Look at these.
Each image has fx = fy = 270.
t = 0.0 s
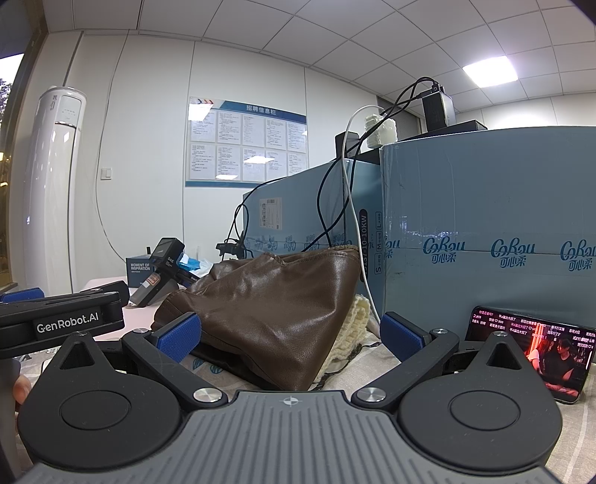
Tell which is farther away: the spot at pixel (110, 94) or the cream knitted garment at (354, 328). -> The spot at pixel (110, 94)
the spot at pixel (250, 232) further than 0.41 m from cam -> Yes
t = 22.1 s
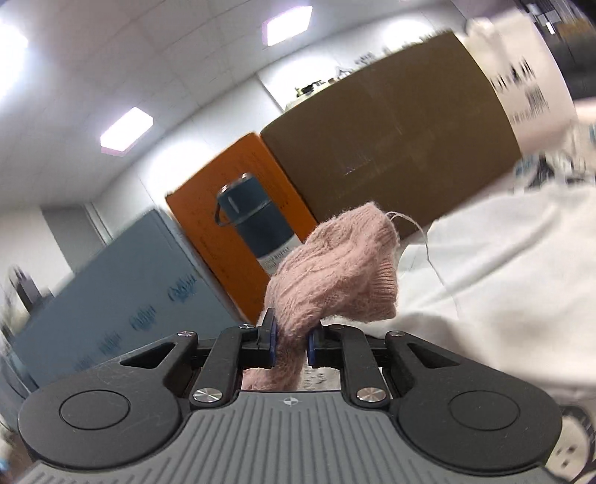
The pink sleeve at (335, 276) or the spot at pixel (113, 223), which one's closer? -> The pink sleeve at (335, 276)
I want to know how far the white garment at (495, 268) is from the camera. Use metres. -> ~0.20 m
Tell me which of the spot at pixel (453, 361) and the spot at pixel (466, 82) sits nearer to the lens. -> The spot at pixel (453, 361)
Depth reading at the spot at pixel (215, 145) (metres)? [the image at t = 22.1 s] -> ~3.60 m
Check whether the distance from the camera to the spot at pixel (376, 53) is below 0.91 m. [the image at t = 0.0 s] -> No
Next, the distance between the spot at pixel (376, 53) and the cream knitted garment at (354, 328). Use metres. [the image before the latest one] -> ~2.86 m
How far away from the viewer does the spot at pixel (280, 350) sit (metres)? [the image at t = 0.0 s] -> ~0.23 m
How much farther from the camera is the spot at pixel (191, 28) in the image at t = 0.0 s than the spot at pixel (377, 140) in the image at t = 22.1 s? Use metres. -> 1.30 m
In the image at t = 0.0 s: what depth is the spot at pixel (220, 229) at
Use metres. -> ~2.18 m
